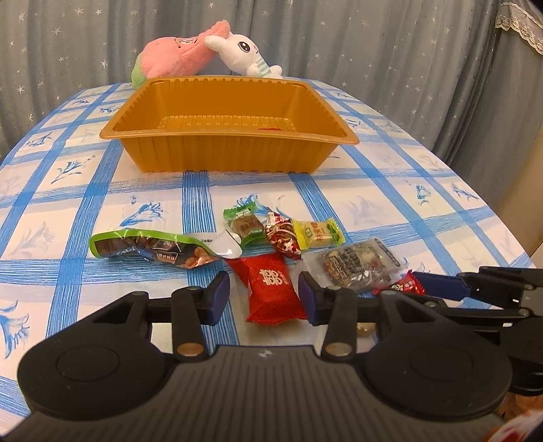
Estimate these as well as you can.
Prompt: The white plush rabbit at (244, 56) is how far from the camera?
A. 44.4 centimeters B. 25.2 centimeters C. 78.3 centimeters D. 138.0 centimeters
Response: A. 44.4 centimeters

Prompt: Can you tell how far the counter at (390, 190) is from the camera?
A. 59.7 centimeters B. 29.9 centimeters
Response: B. 29.9 centimeters

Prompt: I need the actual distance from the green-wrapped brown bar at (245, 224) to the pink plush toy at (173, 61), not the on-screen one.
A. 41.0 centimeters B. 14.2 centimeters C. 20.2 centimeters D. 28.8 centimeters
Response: A. 41.0 centimeters

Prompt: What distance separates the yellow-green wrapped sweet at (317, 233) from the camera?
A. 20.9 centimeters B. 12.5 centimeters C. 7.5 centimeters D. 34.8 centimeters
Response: A. 20.9 centimeters

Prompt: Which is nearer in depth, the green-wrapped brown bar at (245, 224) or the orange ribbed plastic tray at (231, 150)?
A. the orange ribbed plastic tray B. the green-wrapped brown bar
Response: B. the green-wrapped brown bar

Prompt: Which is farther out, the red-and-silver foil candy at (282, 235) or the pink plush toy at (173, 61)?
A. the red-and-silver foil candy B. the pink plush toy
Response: B. the pink plush toy

